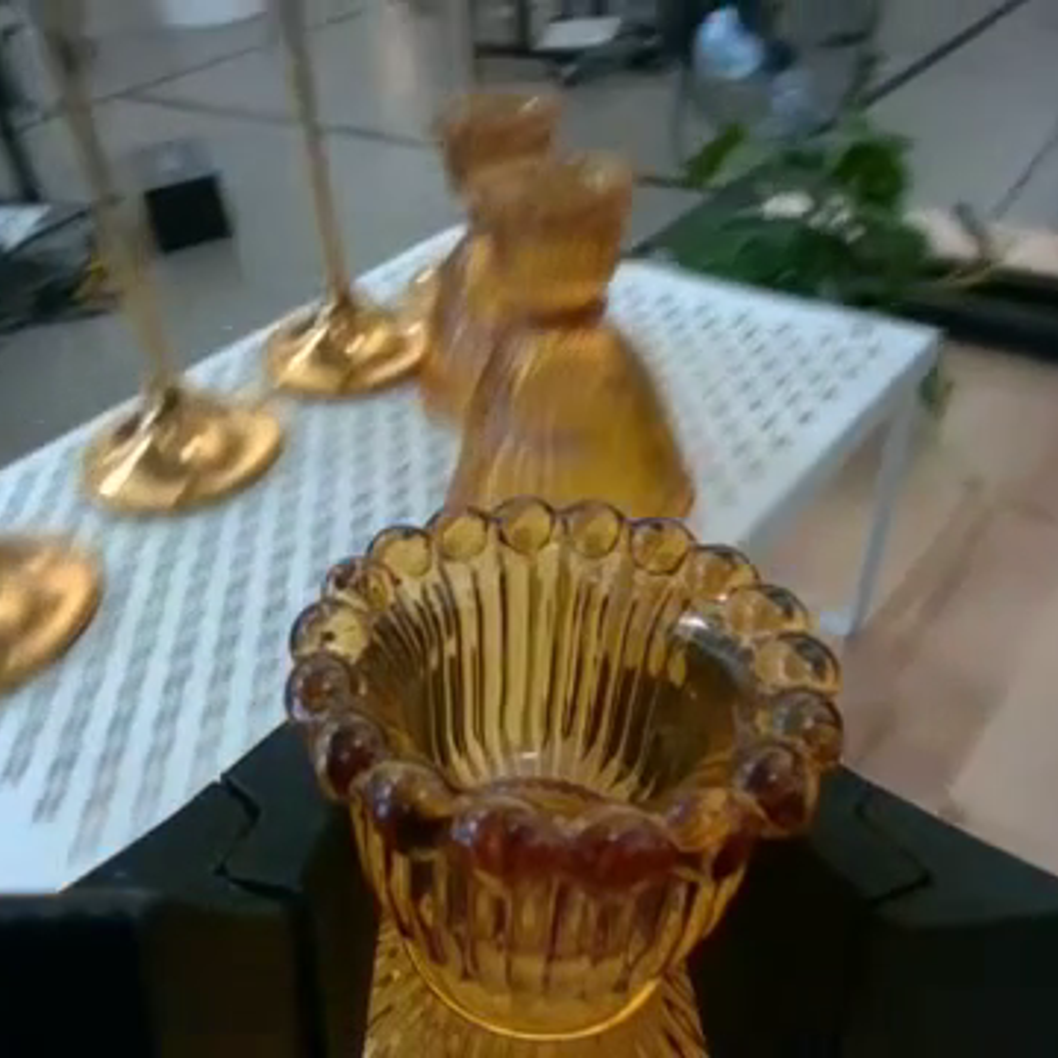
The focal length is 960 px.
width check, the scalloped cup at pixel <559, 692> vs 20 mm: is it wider yep
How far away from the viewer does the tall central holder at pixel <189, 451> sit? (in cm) approximately 29.6 cm
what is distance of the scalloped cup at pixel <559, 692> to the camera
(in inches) approximately 4.0 in
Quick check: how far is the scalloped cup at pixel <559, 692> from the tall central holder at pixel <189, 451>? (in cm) approximately 21.7 cm
